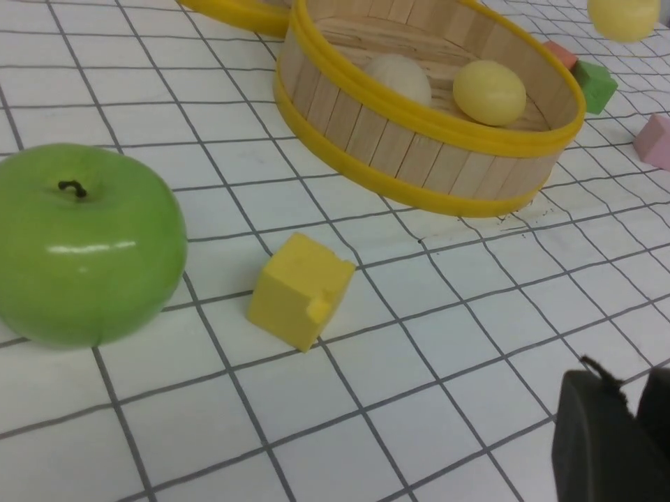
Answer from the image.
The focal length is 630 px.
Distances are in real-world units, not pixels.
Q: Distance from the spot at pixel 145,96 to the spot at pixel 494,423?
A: Somewhere around 28.5 cm.
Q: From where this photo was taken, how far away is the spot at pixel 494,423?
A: Around 30.5 cm.
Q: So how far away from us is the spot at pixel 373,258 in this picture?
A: Roughly 36.4 cm from the viewpoint.
